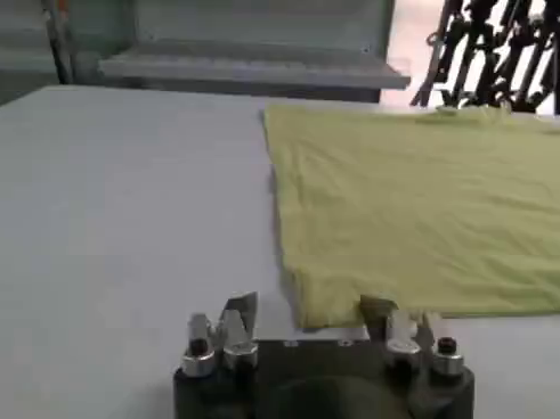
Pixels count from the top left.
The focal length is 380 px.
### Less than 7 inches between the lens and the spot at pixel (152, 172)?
No.

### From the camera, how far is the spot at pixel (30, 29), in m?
Roughly 1.315 meters from the viewpoint.

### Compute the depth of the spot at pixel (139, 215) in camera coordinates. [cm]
Its depth is about 30.6 centimeters.

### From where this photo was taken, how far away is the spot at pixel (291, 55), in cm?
About 127.4 centimeters.

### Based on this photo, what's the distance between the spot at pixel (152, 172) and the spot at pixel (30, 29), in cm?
Looks like 133.4 centimeters.

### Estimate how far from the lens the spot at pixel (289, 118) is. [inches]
I'd say 20.6 inches.

